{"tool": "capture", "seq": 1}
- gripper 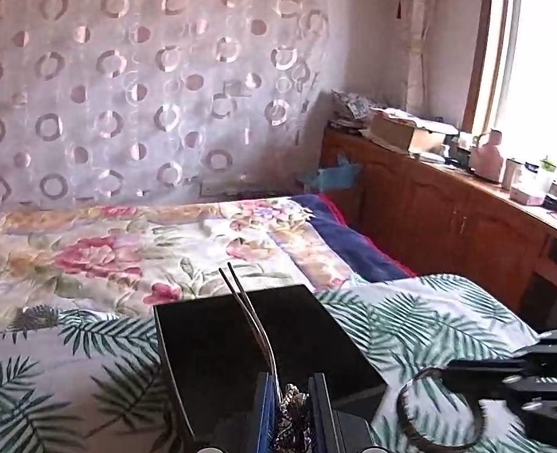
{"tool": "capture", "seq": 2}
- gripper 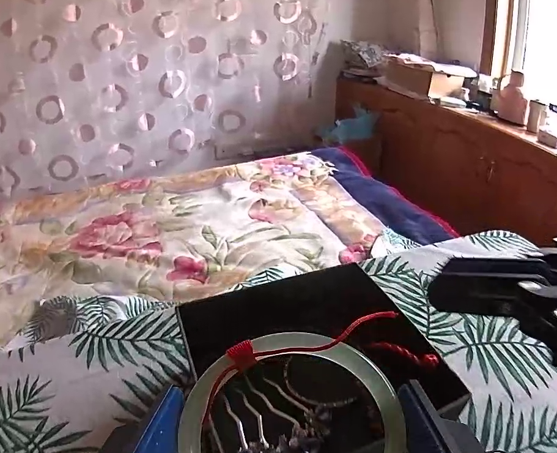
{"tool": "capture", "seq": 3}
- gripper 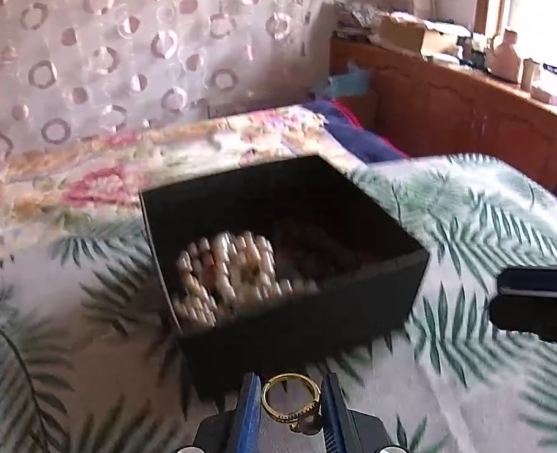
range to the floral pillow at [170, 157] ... 1.14 metres.
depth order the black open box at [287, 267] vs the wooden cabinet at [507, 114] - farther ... The wooden cabinet.
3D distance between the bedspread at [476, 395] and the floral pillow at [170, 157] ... 1.12 metres.
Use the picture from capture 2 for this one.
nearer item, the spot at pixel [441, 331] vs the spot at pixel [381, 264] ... The spot at pixel [441, 331].
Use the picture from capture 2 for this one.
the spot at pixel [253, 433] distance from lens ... 0.19 metres.
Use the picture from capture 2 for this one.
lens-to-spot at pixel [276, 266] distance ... 0.77 metres.
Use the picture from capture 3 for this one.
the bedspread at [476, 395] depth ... 0.17 metres.
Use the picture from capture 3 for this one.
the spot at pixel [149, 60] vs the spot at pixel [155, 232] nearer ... The spot at pixel [155, 232].
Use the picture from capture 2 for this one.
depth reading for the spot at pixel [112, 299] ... 0.67 metres.
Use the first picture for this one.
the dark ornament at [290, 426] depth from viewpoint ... 0.11 metres.
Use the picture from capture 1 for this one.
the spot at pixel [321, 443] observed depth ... 0.08 metres.
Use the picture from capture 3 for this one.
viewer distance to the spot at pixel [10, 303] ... 0.23 metres.
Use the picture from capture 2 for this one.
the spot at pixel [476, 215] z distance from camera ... 1.45 metres.
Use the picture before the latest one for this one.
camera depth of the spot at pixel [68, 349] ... 0.26 metres.
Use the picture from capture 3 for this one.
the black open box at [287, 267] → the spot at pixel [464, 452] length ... 0.14 metres.
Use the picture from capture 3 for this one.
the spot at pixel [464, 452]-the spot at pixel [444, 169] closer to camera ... The spot at pixel [464, 452].
